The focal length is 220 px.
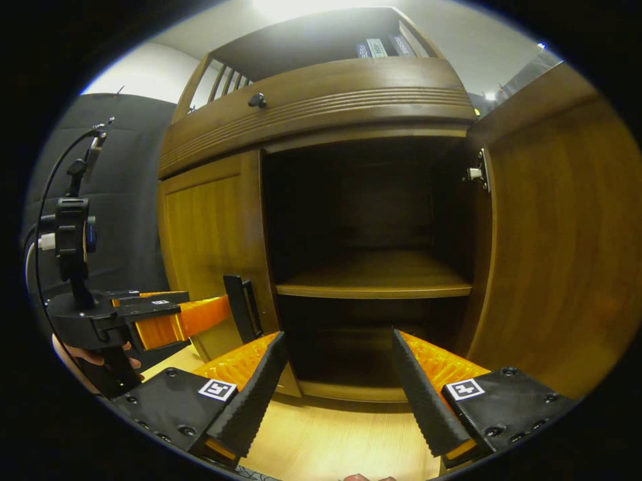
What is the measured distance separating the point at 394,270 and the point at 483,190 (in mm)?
190

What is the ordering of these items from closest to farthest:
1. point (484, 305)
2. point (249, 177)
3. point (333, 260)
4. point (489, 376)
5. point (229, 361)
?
point (489, 376), point (229, 361), point (484, 305), point (249, 177), point (333, 260)

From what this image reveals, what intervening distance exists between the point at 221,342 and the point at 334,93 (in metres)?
0.51

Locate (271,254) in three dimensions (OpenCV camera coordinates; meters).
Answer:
(-0.068, 0.022, 0.287)

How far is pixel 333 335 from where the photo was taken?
54.7cm

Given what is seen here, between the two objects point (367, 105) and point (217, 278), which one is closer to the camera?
point (367, 105)

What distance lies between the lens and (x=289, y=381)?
322 millimetres

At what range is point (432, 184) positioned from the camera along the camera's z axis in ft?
1.46

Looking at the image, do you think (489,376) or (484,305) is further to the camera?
(484,305)

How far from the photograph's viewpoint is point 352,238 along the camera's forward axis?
537 millimetres

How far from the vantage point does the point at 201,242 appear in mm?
308

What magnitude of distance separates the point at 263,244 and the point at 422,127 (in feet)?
0.85

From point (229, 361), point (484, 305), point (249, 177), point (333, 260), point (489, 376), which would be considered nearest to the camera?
point (489, 376)

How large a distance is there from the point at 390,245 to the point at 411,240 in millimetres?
55

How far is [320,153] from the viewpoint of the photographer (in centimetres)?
30.2

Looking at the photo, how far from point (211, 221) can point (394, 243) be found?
0.41 m

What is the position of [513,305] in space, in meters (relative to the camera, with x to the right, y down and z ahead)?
(0.169, 0.066, 0.123)

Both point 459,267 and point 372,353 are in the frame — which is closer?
point 459,267

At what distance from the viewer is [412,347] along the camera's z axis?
0.11m

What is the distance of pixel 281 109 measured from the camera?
0.768 ft

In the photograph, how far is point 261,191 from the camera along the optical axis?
0.27 m

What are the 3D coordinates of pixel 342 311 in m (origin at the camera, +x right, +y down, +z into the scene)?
(0.062, 0.242, 0.606)

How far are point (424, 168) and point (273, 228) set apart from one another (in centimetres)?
39.3
